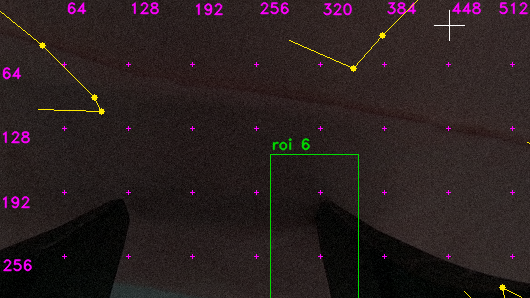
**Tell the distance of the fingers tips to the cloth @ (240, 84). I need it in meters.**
0.053m

